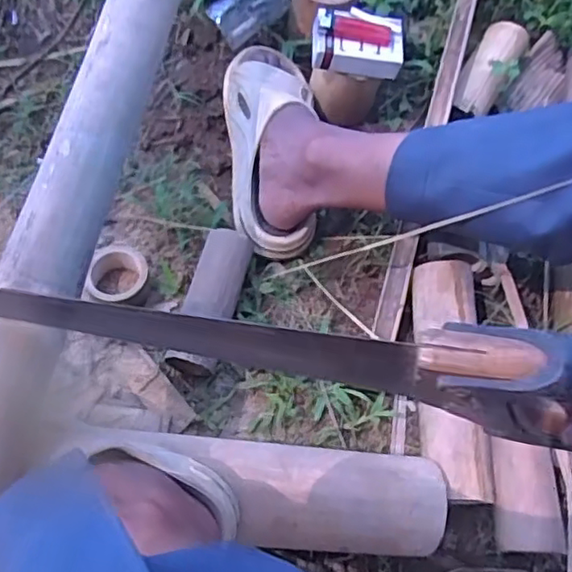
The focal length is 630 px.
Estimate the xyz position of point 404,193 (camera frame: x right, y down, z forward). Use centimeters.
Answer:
(11.1, -8.6, 59.0)

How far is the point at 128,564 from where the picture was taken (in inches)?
7.58

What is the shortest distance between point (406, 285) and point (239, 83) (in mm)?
296

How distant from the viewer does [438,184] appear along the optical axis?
571 millimetres

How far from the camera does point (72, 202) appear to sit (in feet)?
1.45

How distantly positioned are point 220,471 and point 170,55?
546mm

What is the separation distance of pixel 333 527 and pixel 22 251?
1.106ft

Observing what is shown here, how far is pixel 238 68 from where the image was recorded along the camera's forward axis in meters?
0.73

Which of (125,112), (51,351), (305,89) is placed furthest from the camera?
(305,89)

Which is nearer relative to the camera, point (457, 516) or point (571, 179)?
point (571, 179)

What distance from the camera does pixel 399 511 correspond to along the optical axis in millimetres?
543

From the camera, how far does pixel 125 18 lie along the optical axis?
1.695 ft

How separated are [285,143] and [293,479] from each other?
328mm

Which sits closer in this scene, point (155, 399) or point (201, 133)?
point (155, 399)

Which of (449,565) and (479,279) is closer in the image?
(449,565)

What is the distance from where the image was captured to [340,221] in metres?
0.72

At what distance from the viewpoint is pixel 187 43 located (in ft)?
2.63

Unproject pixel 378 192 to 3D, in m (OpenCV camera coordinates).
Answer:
(0.089, -0.090, 0.612)

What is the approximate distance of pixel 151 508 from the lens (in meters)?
0.38

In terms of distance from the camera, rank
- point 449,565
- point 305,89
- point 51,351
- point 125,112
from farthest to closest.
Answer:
point 305,89
point 449,565
point 125,112
point 51,351

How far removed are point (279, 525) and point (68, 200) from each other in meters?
0.31

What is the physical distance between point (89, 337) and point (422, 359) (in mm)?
430

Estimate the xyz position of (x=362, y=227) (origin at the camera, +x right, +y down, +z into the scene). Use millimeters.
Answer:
(88, -67, 723)
